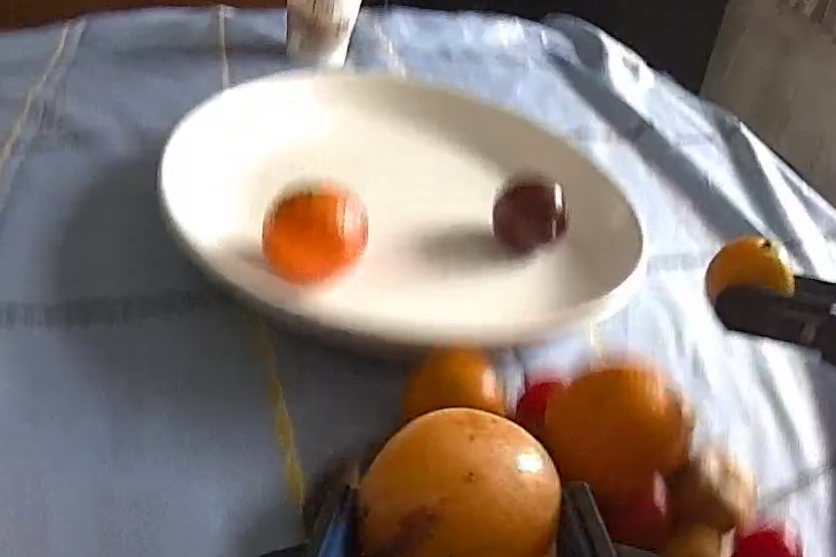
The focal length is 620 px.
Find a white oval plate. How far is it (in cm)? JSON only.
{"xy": [406, 301], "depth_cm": 28.1}
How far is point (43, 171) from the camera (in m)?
0.302
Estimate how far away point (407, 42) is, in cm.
56.0
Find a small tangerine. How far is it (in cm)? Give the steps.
Location: (316, 236)
Edges: (261, 248), (368, 224)
Apparent size = sqrt((368 - 261)**2 + (248 - 224)**2) = 110 px
Physical size ~ 4.8 cm
Distance = focal length * physical size / apparent size = 620 * 4.8 / 110 = 27.1 cm
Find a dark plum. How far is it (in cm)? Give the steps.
Location: (532, 211)
Edges: (521, 177), (535, 251)
Apparent size = sqrt((535 - 521)**2 + (251 - 177)**2) = 75 px
Physical size ~ 3.9 cm
Distance = focal length * physical size / apparent size = 620 * 3.9 / 75 = 32.2 cm
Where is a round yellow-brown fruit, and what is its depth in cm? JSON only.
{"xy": [462, 502], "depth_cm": 10.5}
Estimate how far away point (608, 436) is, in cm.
18.8
